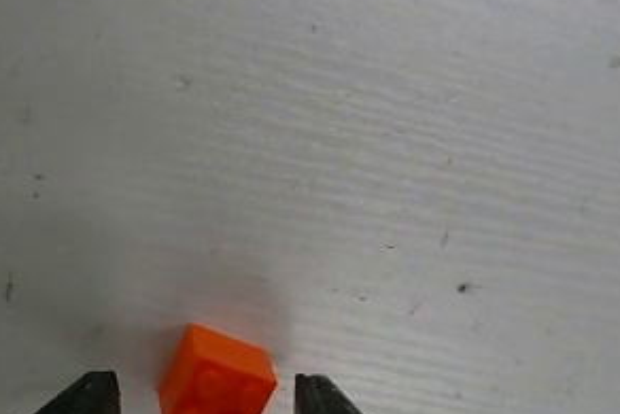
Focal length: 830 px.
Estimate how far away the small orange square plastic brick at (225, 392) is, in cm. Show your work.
Actual span ≈ 1.9 cm
Edge pixels: (166, 370), (265, 408)
Apparent span = sqrt((265 - 166)^2 + (408 - 370)^2) = 106 px
Depth = focal length * actual span / apparent span = 830 * 1.9 / 106 = 14.9 cm
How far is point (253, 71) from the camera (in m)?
0.138
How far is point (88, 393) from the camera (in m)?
0.132
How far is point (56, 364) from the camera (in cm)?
15.2
